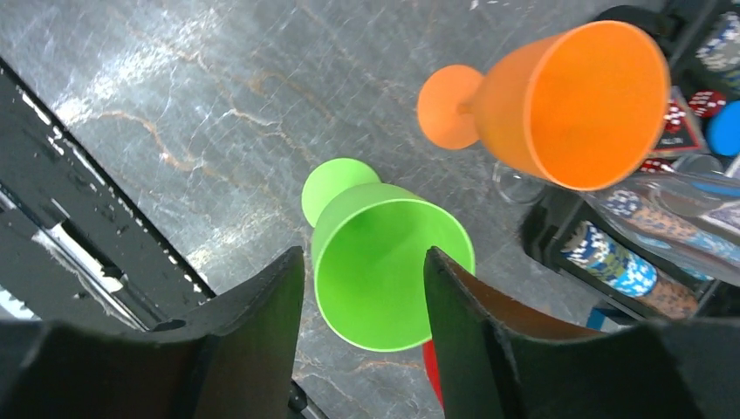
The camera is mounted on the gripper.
How far is the green cup at x=379, y=226 beyond where the jaws currently end, along the gripper axis?
8.7 cm
remaining gripper advance to the orange cup at x=561, y=111?
13.5 cm
In the left-right direction, how far is the orange cup at x=561, y=111 from the fingers?
right by 13.5 cm
I need to line up with the green cup at x=379, y=226. How far sideways?
right by 1.0 cm
